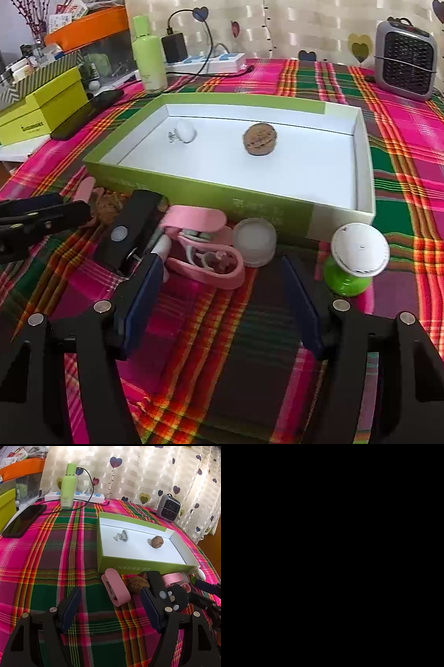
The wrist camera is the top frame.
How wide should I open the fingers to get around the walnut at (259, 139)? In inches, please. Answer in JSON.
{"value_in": 1.2}

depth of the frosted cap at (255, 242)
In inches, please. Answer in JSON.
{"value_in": 5.5}

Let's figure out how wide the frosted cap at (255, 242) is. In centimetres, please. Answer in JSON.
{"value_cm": 2.6}

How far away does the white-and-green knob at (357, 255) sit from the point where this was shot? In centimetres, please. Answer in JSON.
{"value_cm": 10.6}

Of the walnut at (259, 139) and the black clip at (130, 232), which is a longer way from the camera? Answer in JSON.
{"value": "walnut"}

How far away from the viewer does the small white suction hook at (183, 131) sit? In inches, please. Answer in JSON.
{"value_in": 10.0}

